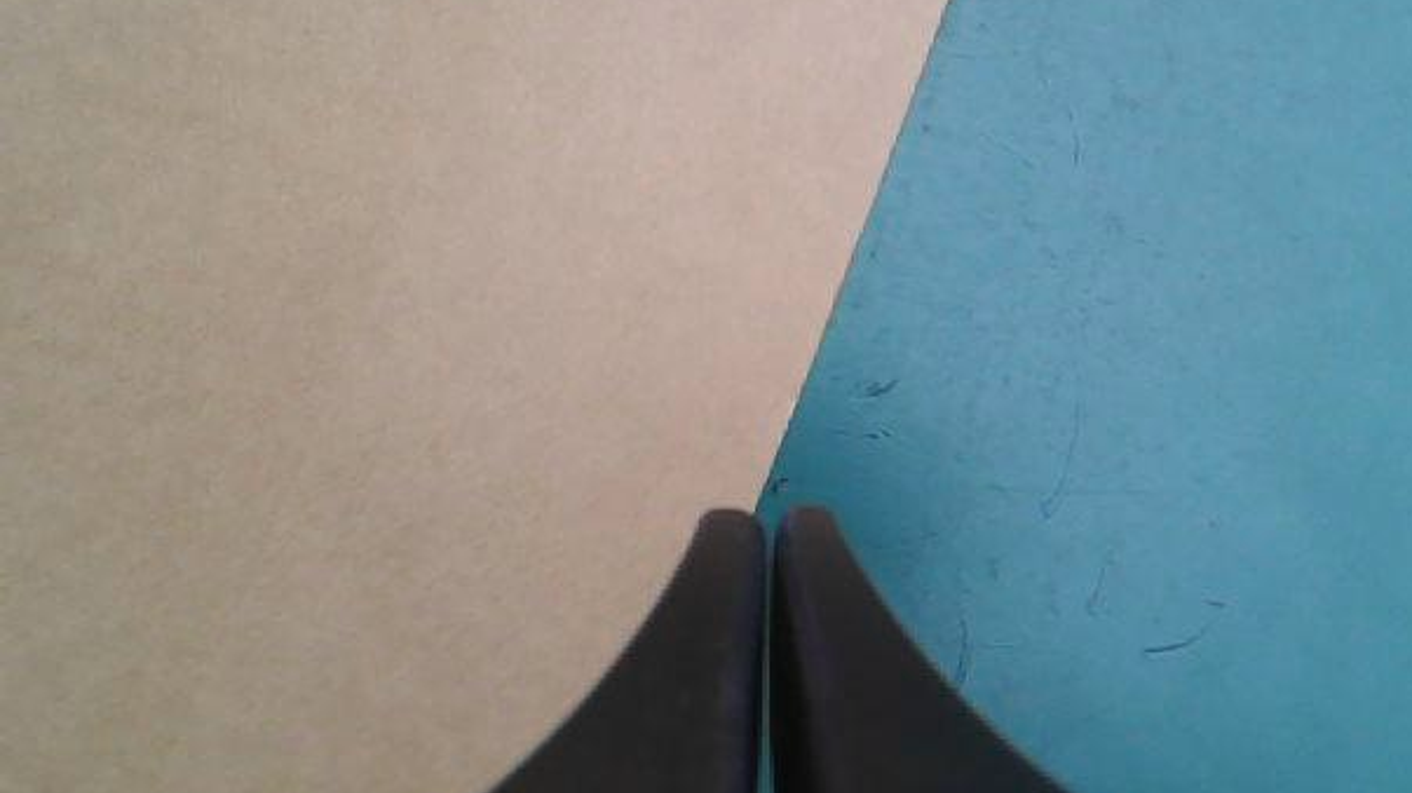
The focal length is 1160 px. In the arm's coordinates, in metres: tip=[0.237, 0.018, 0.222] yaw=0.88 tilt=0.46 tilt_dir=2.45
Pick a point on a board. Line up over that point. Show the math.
Board: pixel (423, 202)
Going straight down, the gripper lands at: (751, 490)
Error right in the picture: about -0.076 m
Error up in the picture: about 0.063 m
Picture right, in the arm's axes = (cos(yaw), sin(yaw)) = (cos(0.88), sin(0.88)) = (0.637, 0.771)
Picture up, in the arm's axes = (-sin(yaw), cos(yaw)) = (-0.771, 0.637)
Move = error right * picture right + error up * picture up = -0.076 * (0.637, 0.771) + 0.063 * (-0.771, 0.637) = (-0.097, -0.018) m
New position = tip + move = (0.237, 0.018) + (-0.097, -0.018) = (0.140, 0.000) m
Length of the move = sqrt((-0.097)^2 + (-0.018)^2) = 0.099 m
Lined up already (within 0.02 m)? 0.099 >= 0.02, so no
